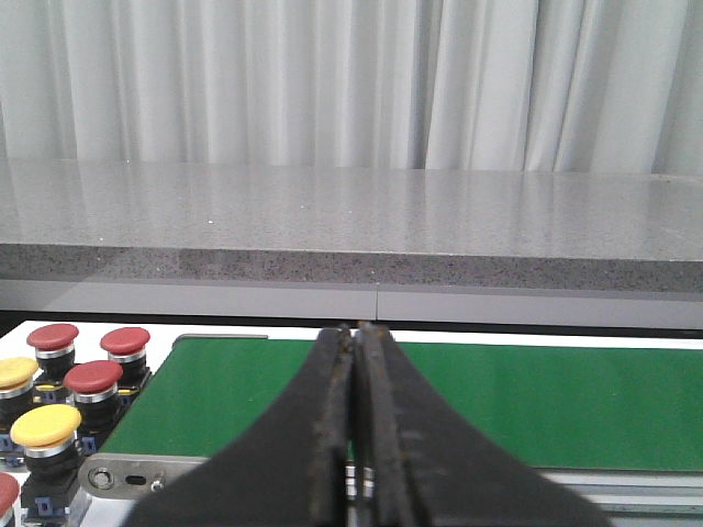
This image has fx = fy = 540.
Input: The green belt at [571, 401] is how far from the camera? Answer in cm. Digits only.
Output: 37.0
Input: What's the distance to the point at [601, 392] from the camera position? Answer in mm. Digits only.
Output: 380
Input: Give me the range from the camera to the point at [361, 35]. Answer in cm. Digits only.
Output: 98.0
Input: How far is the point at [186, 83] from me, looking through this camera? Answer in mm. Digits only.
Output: 1028
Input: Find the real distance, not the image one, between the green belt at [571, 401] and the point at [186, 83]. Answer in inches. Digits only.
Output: 35.5
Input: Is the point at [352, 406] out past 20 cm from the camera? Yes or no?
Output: no
